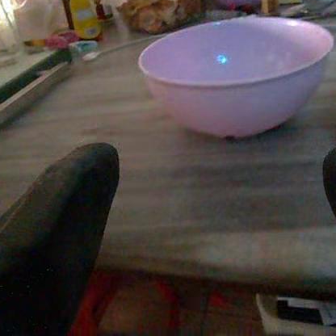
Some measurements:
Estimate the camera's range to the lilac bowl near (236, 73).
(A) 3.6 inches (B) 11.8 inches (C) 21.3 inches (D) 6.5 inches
B
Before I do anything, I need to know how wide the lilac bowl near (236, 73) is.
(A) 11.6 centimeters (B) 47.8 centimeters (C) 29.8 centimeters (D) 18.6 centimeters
A
